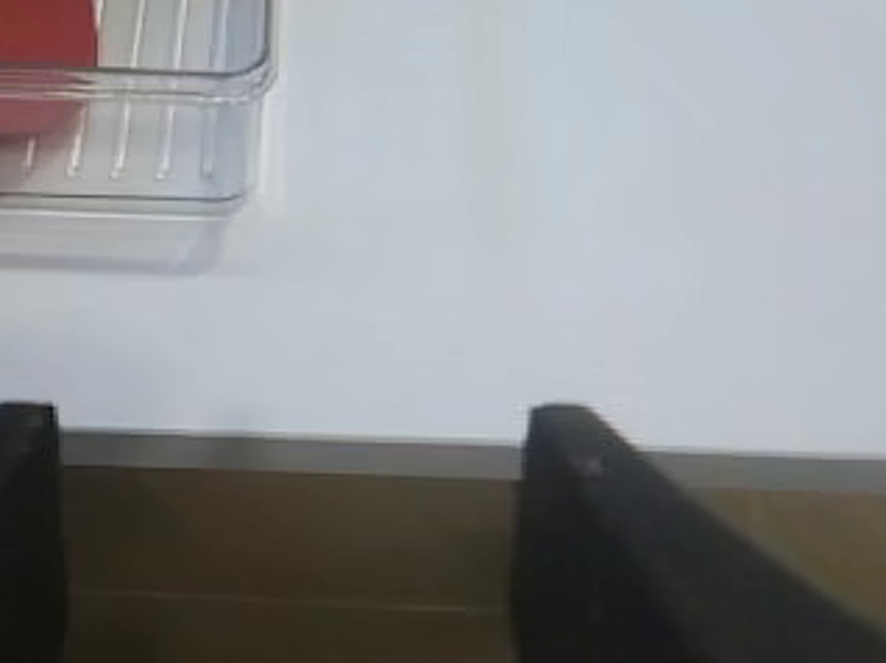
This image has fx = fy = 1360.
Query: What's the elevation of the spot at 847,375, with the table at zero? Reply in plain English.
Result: Its height is 0.000 meters.
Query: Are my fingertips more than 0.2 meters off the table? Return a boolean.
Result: False
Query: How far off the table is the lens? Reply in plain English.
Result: The camera is at 0.265 meters.
